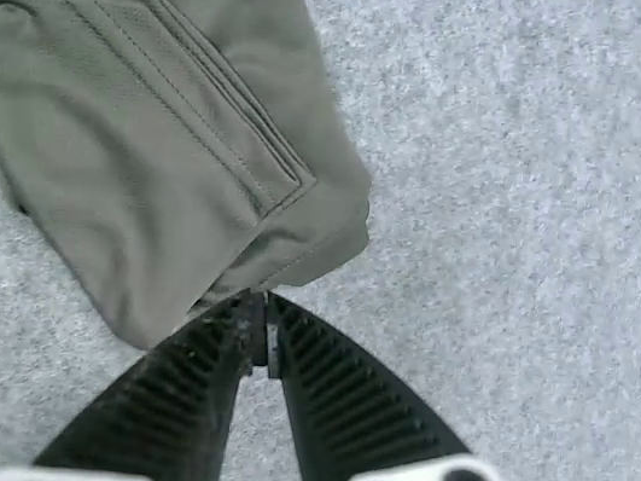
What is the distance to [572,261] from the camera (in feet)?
1.020

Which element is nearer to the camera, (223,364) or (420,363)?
(223,364)

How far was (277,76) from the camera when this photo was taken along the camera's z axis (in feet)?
0.735

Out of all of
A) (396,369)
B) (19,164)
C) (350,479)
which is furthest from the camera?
(396,369)

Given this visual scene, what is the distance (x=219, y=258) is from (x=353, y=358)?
138 mm

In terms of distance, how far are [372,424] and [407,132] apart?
0.581ft

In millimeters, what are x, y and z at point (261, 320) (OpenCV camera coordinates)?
(-13, 18, 124)

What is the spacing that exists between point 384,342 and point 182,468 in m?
0.211

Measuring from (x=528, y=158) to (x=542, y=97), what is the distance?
0.030m

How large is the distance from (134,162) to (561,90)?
0.202 meters

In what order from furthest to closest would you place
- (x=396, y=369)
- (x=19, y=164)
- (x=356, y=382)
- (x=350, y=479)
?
(x=396, y=369) → (x=19, y=164) → (x=356, y=382) → (x=350, y=479)

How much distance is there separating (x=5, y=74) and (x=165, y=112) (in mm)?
55

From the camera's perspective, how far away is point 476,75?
24.9 cm

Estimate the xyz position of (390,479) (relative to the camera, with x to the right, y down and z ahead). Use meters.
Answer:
(0.010, 0.033, 0.077)

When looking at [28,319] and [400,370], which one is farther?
[400,370]

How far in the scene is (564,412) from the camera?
354 mm

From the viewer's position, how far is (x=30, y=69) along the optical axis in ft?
0.606

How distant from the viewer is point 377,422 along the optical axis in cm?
9.2

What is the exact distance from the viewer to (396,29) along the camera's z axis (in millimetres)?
229

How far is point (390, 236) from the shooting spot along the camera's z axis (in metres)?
0.263

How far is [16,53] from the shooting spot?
18.2 centimetres

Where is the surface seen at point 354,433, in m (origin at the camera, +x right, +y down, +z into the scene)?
(0.005, 0.031, 0.090)

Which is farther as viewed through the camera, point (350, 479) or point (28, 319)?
point (28, 319)
